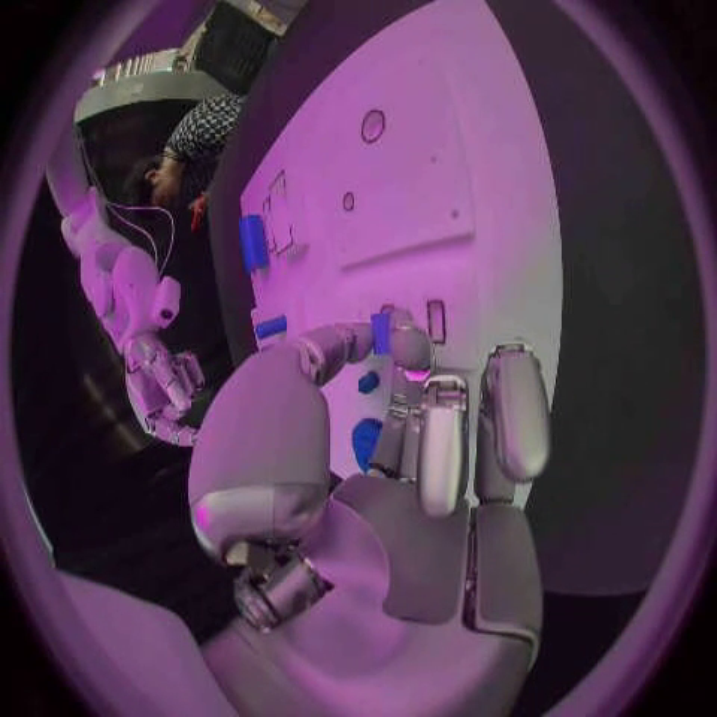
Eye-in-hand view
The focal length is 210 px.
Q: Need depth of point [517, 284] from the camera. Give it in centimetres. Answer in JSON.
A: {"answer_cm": 9}
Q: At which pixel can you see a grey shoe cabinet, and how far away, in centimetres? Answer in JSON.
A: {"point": null, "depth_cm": null}
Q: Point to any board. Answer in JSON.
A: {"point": [448, 166]}
